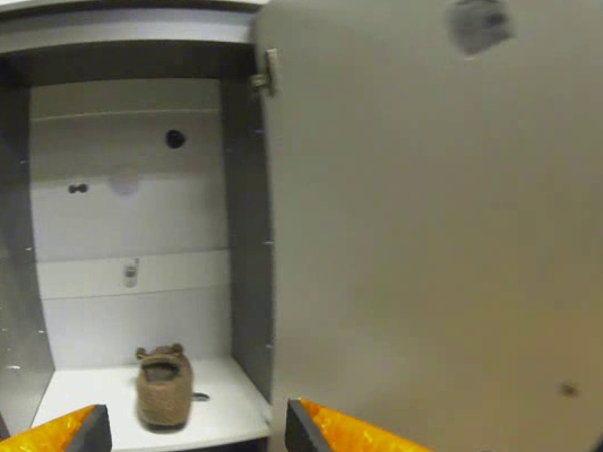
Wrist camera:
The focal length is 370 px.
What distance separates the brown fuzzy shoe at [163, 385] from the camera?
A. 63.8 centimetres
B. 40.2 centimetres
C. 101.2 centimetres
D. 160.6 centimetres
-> B
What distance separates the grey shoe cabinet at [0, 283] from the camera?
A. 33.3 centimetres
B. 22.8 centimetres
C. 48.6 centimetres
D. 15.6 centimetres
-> A
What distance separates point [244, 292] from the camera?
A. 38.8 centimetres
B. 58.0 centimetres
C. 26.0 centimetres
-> B
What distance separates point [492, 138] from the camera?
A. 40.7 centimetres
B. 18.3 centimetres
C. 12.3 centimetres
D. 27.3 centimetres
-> B
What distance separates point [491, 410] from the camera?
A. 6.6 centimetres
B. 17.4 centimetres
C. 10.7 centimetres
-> B
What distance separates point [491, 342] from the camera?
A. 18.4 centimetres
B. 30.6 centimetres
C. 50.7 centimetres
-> A
